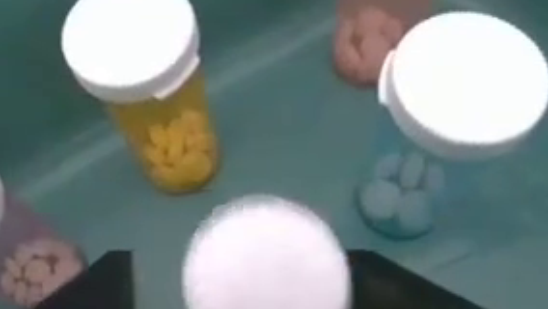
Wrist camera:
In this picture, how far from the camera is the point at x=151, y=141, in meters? Somewhere near 0.140 m.
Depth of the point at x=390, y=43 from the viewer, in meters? Roughly 0.162 m.
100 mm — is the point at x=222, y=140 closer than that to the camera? no
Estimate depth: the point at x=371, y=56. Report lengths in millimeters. Looks like 168 mm.
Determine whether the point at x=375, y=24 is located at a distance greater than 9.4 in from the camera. no
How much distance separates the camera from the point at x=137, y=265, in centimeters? That's 16.1 cm.
